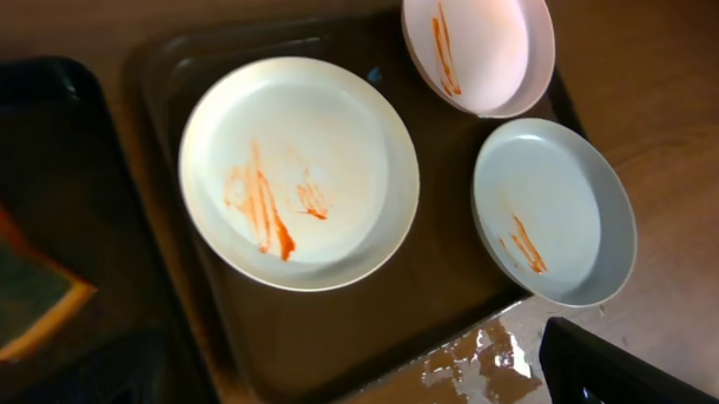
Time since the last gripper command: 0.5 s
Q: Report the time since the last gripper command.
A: 0.5 s
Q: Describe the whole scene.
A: Three round, shallow dishes with orange-red smears inside sit on or over the edge of a dark brown tray on a wooden surface. Another dark tray with a green and orange item is on the left, and there is a wet patch near the bottom. Dark gripper parts show at the lower edges.
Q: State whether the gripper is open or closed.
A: Open
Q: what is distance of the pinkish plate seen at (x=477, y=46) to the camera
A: 398 millimetres
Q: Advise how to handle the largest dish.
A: Grip it gently by the rim and keep clear of the orange smears inside.
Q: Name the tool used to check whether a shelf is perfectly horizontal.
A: A spirit level
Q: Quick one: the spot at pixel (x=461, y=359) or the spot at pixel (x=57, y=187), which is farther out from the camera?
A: the spot at pixel (x=461, y=359)
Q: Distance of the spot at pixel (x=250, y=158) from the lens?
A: 295 millimetres
